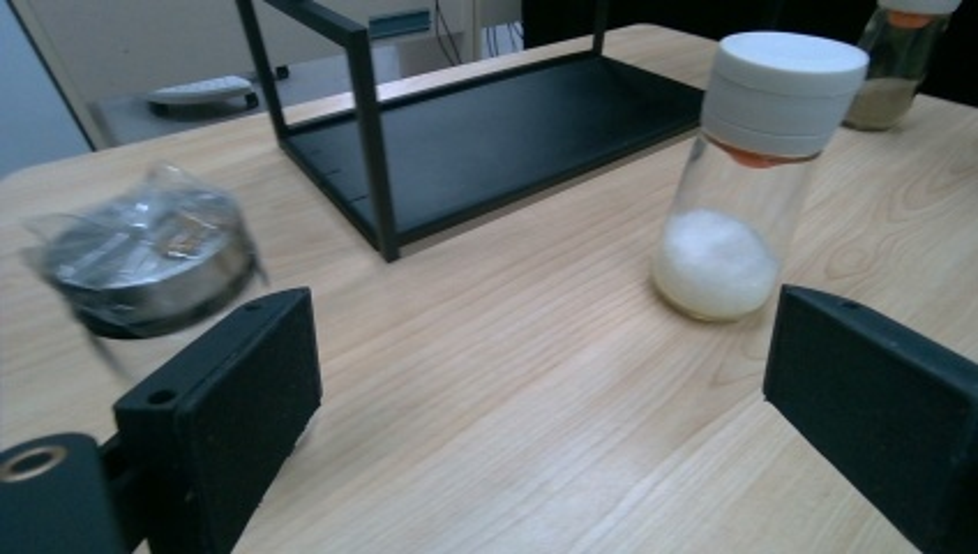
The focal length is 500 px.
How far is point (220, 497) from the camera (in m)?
0.07
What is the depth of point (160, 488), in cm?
6.0
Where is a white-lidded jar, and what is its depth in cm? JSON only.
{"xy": [785, 77], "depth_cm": 18.5}
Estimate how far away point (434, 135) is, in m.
0.43
